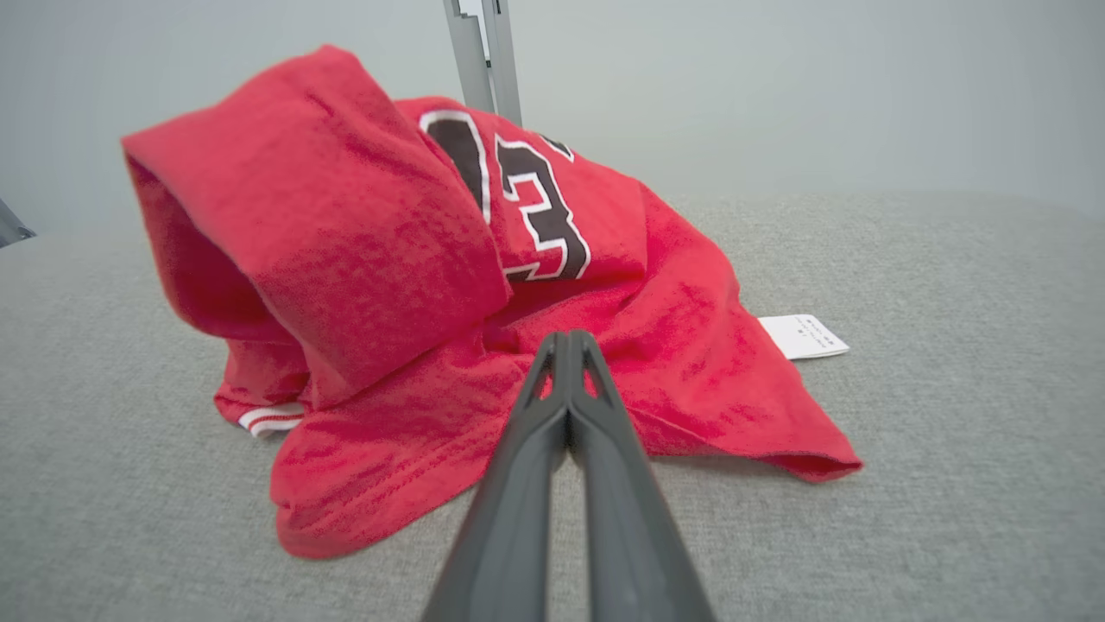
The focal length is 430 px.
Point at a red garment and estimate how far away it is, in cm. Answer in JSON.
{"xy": [339, 262], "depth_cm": 11.1}
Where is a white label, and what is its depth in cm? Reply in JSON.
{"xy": [799, 333], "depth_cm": 20.1}
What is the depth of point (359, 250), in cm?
11.4
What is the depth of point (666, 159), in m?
0.615
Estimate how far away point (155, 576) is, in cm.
14.3
